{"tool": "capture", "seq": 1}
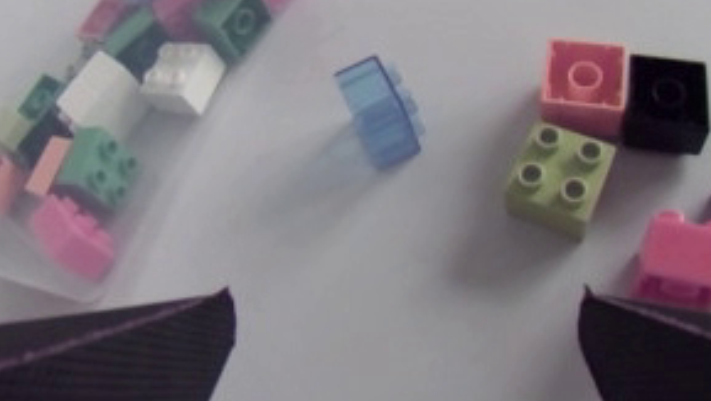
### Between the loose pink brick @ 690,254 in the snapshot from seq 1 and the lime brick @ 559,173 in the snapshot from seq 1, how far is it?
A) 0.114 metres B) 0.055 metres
B) 0.055 metres

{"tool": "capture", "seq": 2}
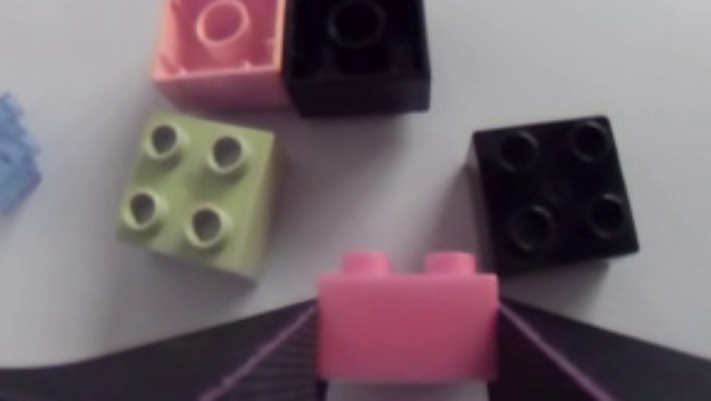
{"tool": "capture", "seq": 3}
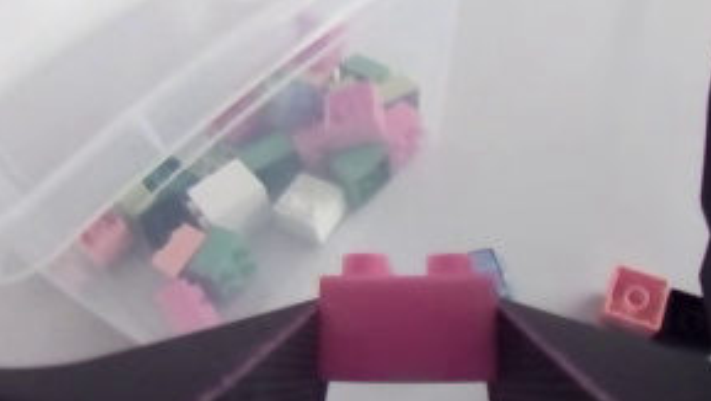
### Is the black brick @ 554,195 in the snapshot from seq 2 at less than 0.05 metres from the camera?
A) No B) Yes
A) No

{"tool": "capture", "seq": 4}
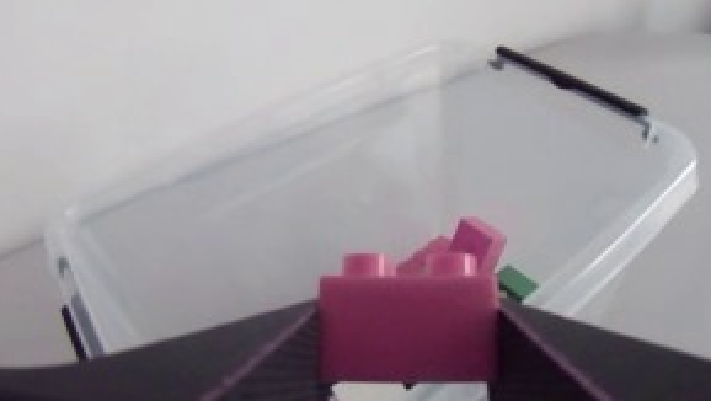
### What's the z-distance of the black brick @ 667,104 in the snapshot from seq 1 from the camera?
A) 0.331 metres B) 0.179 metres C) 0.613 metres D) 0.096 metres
B) 0.179 metres

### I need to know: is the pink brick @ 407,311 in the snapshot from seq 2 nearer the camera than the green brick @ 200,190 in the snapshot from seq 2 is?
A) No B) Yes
B) Yes

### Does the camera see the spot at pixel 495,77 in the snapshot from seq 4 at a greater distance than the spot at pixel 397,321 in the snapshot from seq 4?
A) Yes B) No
A) Yes

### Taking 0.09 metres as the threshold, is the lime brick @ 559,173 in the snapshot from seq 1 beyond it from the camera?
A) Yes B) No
A) Yes

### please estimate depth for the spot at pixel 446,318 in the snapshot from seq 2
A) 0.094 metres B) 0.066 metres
A) 0.094 metres

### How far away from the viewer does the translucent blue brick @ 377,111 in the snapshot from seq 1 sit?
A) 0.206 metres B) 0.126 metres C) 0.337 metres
A) 0.206 metres

